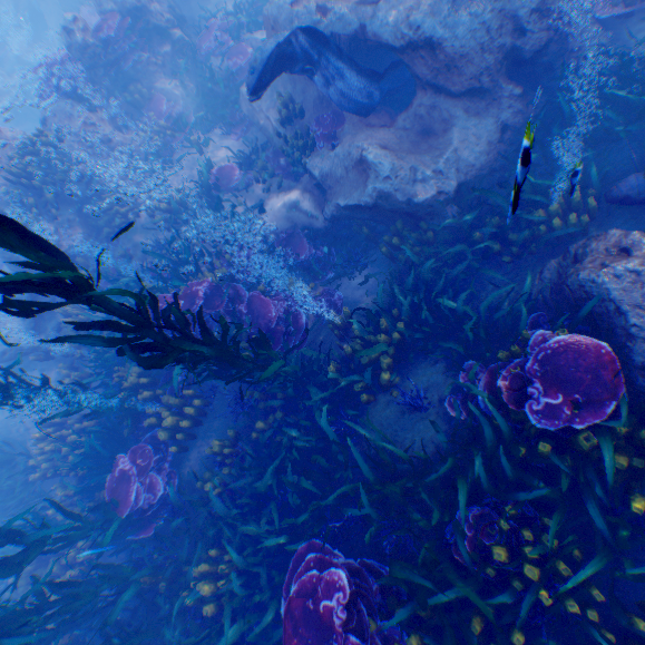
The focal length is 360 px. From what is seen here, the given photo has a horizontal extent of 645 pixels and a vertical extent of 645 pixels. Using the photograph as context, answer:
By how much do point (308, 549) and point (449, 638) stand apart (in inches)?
82.1

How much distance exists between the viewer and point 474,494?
4.58 meters

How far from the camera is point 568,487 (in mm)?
4226

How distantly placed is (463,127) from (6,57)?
862 inches

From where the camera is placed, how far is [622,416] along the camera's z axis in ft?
12.5

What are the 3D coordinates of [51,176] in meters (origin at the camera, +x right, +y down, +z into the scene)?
(-6.82, -3.69, 8.96)

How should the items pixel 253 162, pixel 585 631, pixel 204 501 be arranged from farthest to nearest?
pixel 253 162 → pixel 204 501 → pixel 585 631

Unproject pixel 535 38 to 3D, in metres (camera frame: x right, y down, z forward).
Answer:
(3.54, -4.73, 5.72)

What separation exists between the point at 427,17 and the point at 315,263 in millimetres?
4959

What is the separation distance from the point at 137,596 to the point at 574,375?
7.36 meters

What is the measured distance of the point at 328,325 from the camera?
7.12 m

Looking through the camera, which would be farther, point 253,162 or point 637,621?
point 253,162

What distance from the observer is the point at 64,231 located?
29.6ft

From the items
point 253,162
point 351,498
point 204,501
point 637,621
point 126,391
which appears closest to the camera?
point 637,621

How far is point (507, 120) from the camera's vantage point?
652 centimetres

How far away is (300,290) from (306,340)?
4.49 feet

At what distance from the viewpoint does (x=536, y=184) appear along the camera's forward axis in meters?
5.83

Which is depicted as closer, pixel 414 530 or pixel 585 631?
pixel 585 631

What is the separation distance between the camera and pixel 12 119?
51.6ft

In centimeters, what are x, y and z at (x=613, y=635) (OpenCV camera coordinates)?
(279, 300, 349)

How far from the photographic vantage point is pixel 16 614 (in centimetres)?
491

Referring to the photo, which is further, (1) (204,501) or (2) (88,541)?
(2) (88,541)

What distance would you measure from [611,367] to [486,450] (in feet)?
5.43
